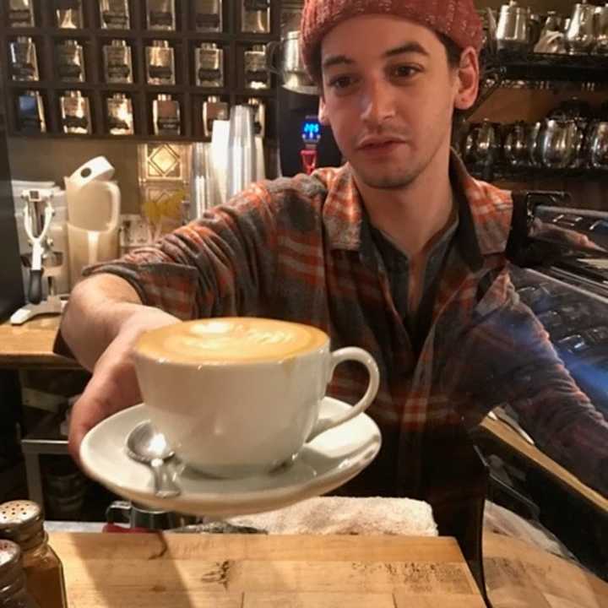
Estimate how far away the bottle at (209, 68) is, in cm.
244.9
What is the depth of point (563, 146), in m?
2.268
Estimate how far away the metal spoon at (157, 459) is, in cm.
52.8
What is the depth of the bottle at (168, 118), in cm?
249.6
